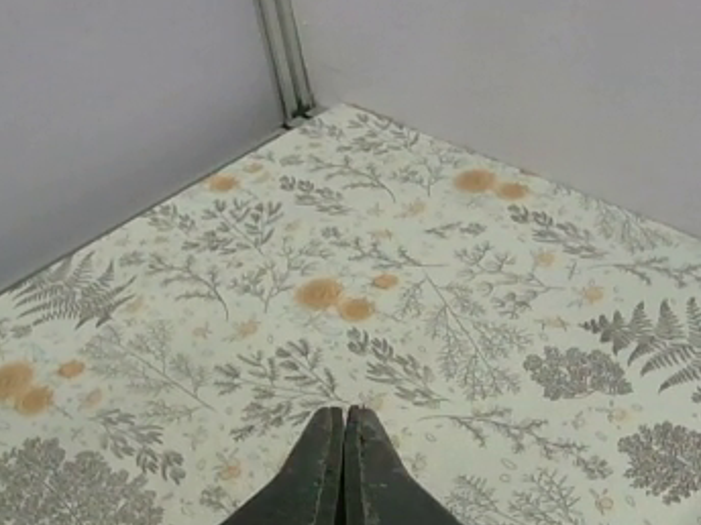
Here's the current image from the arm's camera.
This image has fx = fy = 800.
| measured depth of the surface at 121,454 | 22 inches. |
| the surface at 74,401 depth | 24 inches. |
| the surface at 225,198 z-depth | 32 inches. |
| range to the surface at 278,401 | 23 inches. |
